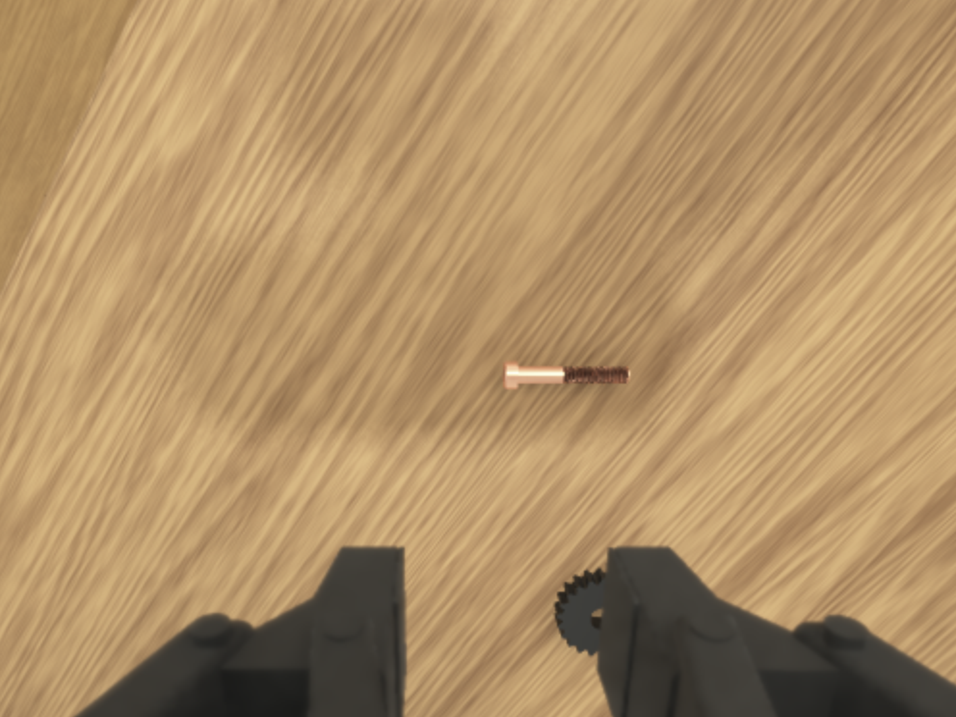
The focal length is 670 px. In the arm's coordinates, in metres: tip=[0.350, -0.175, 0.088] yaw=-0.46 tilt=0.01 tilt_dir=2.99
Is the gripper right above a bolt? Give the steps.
Bolt: pixel (561, 374)
Going straight down, the gripper lands at: (470, 374)
Offset right in the picture ≈ 0.029 m
Offset up in the picture ≈ 0.002 m
Picture right, in the arm's axes = (cos(yaw), sin(yaw)) = (cos(-0.46), sin(-0.46)) = (0.896, -0.444)
Picture up, in the arm's axes = (-sin(yaw), cos(yaw)) = (0.444, 0.896)
Move = offset right × picture right + offset up × picture up = 0.029 × (0.896, -0.444) + 0.002 × (0.444, 0.896) = (0.027, -0.011) m
Target = tip + move = (0.350, -0.175) + (0.027, -0.011) = (0.377, -0.186) m
Distance to move = √(0.027² + (-0.011)²) = 0.029 m
Lined up (within 0.02 m)? 0.029 ≥ 0.02, so no
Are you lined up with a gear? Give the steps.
Gear: pixel (581, 611)
Going straight down, the gripper lands at: (470, 374)
Offset right in the picture ≈ 0.042 m
Offset up in the picture ≈ -0.090 m
Picture right, in the arm's axes = (cos(yaw), sin(yaw)) = (cos(-0.46), sin(-0.46)) = (0.896, -0.444)
Picture up, in the arm's axes = (-sin(yaw), cos(yaw)) = (0.444, 0.896)
Move = offset right × picture right + offset up × picture up = 0.042 × (0.896, -0.444) + (-0.090) × (0.444, 0.896) = (-0.002, -0.099) m
Target = tip + move = (0.350, -0.175) + (-0.002, -0.099) = (0.348, -0.274) m
Distance to move = √((-0.002)² + (-0.099)²) = 0.099 m
Lined up (within 0.02 m)? 0.099 ≥ 0.02, so no
